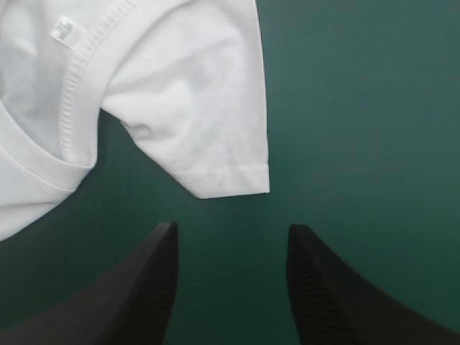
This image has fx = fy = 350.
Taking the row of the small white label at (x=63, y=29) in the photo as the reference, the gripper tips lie below it.
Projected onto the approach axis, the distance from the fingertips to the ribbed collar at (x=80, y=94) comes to 13.7 cm.
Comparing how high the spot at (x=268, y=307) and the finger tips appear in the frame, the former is lower.
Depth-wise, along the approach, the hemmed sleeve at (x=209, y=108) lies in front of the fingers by 13.5 cm.
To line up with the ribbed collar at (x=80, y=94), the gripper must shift left.
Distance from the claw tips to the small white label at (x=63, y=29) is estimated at 19.6 cm.
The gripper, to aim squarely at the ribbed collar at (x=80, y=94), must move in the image up.
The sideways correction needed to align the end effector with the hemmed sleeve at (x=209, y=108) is 1.5 cm left.
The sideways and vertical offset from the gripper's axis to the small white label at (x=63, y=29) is 11.1 cm left and 6.8 cm up.
